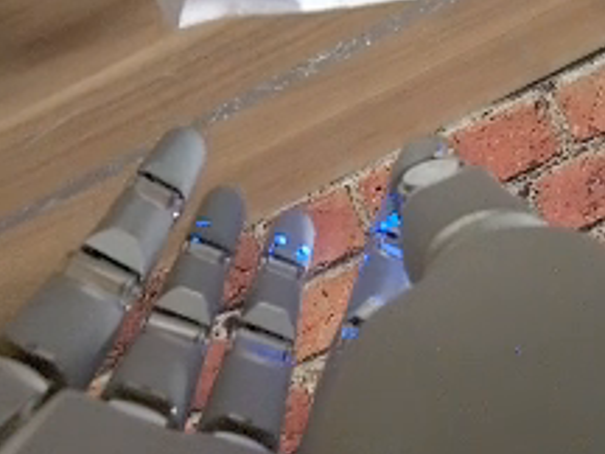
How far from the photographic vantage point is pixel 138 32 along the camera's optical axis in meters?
0.244

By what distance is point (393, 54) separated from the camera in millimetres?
384

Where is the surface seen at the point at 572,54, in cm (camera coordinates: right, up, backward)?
(24.4, 14.1, -58.3)

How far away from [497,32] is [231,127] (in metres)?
0.196

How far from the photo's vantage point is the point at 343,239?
590 millimetres

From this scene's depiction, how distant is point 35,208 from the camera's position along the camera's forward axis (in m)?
0.343

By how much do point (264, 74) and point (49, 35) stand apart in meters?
0.126

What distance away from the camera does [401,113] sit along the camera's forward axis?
1.648ft

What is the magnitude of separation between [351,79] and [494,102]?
265mm

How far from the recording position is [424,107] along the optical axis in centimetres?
51.8

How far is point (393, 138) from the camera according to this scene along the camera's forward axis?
55.2 cm

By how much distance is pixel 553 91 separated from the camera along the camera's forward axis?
1.990ft

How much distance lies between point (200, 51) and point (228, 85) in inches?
1.68

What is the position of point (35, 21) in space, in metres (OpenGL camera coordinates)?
(-0.089, 0.062, -0.211)

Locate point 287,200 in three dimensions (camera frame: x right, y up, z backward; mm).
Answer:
(-14, 21, -580)

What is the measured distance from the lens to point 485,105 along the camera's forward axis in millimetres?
601
